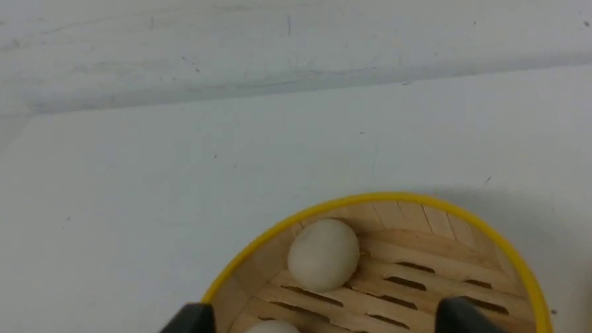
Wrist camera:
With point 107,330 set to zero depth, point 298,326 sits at -4 inches.
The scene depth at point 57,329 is 21 inches.
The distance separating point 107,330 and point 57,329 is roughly 2 inches.
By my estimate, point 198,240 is 22 inches from the camera.
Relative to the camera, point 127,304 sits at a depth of 21 inches.
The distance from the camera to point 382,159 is 21 inches.
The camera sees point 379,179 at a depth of 21 inches.
